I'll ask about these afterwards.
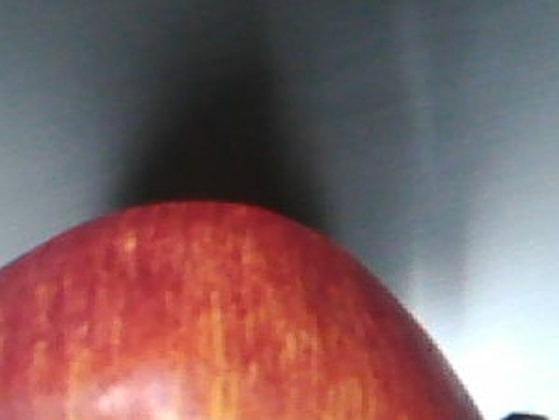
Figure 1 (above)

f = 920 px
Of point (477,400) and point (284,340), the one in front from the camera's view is point (284,340).
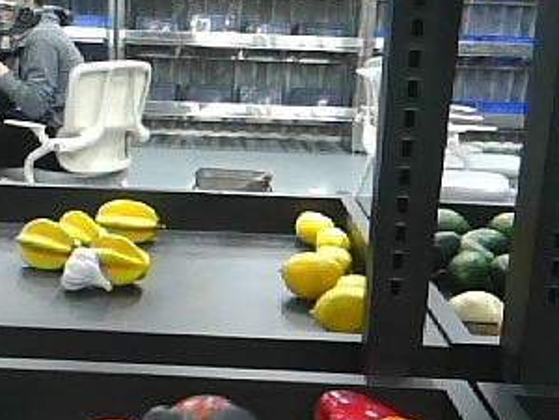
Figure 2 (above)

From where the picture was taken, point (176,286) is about 1294 millimetres away.
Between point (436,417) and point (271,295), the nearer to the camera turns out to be point (436,417).
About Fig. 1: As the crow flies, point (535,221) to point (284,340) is 82 millimetres.
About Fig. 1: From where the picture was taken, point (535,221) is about 160 millimetres away.
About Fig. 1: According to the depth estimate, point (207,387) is 85 millimetres from the camera.
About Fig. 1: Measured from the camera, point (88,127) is 151 millimetres away.
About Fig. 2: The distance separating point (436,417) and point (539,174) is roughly 228 millimetres.
